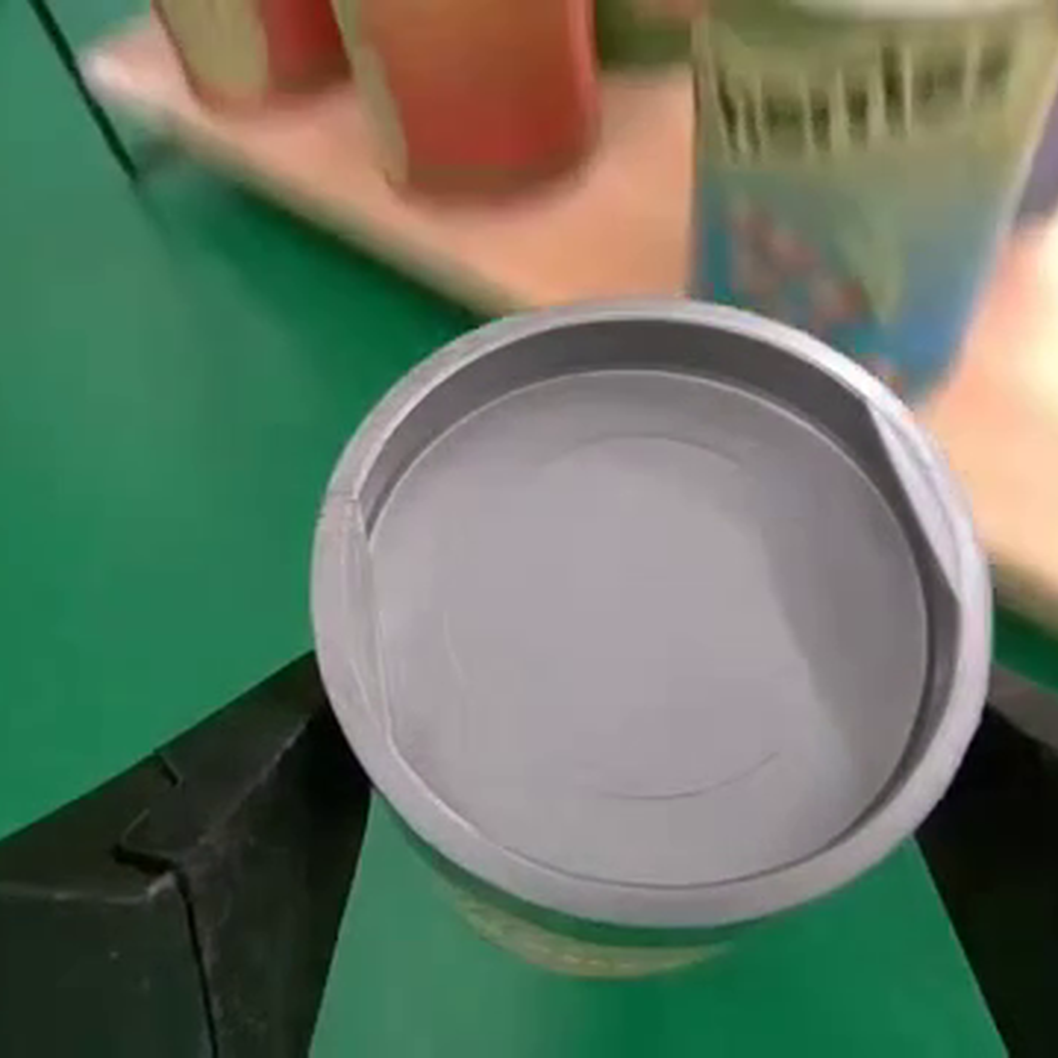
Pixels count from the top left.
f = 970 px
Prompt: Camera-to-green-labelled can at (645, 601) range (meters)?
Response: 0.094 m from the camera.

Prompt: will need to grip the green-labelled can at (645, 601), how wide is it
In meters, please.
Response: 0.061 m, roughly.

